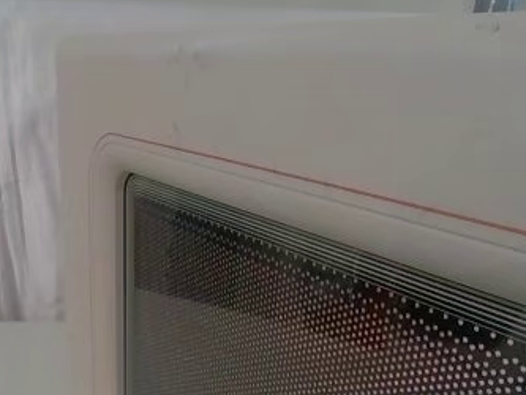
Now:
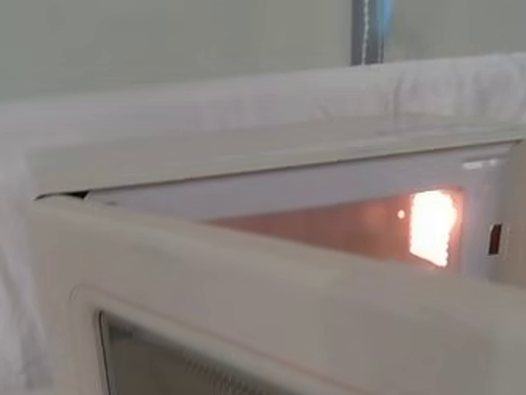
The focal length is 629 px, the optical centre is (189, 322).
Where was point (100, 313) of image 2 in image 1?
[128, 176]
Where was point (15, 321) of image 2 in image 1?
[54, 247]
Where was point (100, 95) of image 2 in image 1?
[183, 8]
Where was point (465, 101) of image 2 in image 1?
out of view
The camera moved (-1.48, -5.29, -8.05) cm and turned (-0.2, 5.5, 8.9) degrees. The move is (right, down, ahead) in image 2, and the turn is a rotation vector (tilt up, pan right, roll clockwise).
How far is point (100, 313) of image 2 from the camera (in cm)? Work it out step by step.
Match in image 1: (128, 176)
Lens distortion: small
Corrected for the turn = (128, 176) rotated by (0.2, -5.5, -8.9) degrees = (44, 187)
Shift in y = 187 − 313 = -126 px
Pixels from centre = 187 − 322 = -135 px
Depth = (focal length × move down − pixels from centre × move ahead) ÷ shift = (629 × (-5.29) − (-135) × (-8.05)) ÷ (-126) = (-3327.41 − 1086.75) ÷ (-126) = -4414.16 ÷ (-126) = 35.0 cm
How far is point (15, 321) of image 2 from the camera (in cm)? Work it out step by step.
Match in image 1: (54, 247)
Lens distortion: small
Corrected for the turn = (54, 247) rotated by (0.2, -5.5, -8.9) degrees = (-21, 270)
Shift in y = 270 − 321 = -51 px
Pixels from centre = 270 − 322 = -52 px
Depth = (focal length × move down − pixels from centre × move ahead) ÷ shift = (629 × (-5.29) − (-52) × (-8.05)) ÷ (-51) = (-3327.41 − 418.6) ÷ (-51) = -3746.01 ÷ (-51) = 73.5 cm
